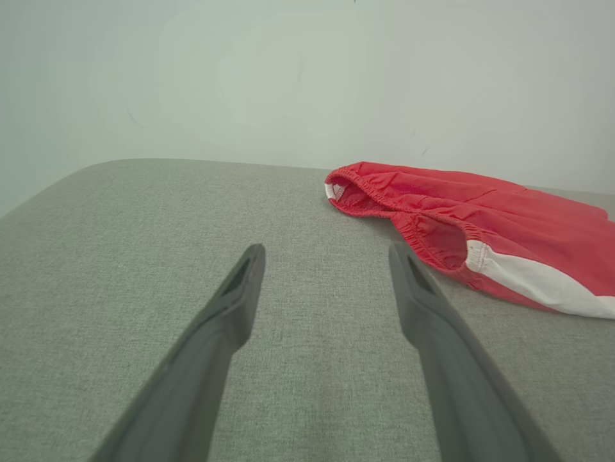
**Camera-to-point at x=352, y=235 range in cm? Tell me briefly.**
It's roughly 31.0 centimeters from the lens.

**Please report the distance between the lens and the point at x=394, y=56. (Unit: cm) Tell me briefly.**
It's 57.1 centimeters away.

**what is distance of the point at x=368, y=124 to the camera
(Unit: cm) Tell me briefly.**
Close to 63.0 centimeters.

